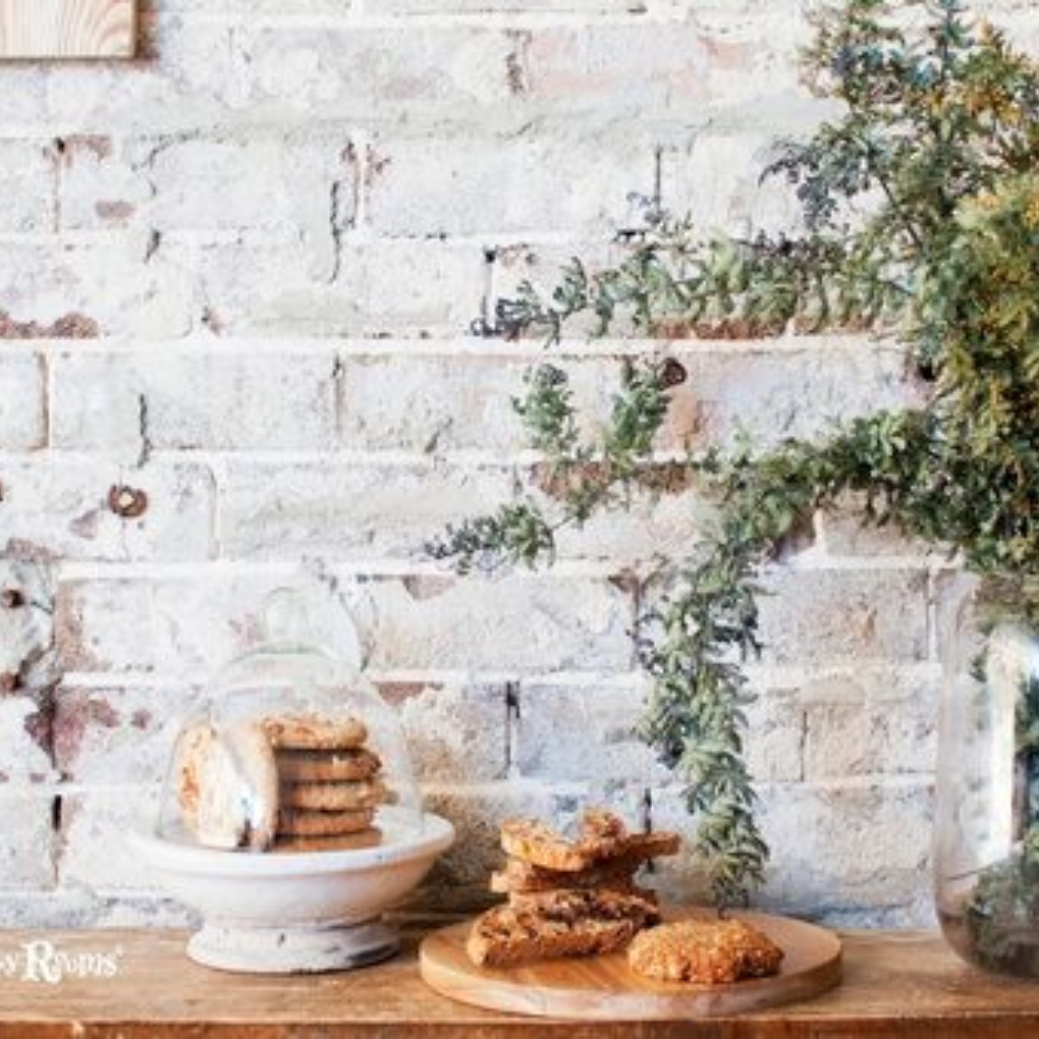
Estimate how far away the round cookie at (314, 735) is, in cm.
158.0
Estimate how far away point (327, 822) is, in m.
1.569
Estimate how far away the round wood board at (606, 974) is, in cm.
145.9
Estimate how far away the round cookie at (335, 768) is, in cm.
157.6
